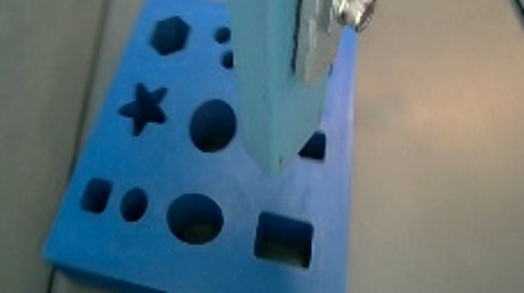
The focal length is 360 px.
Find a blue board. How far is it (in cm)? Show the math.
Position in the image: (167, 204)
Edge pixels: (95, 127), (350, 193)
Span in the image = sqrt((350 - 95)^2 + (193 - 127)^2) = 263 px
Physical span ≈ 22.4 cm
Distance from the camera = focal length * physical span / span in the image = 360 * 22.4 / 263 = 30.7 cm
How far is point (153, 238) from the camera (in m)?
0.277
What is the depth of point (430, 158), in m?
0.361
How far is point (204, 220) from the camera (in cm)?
32.4
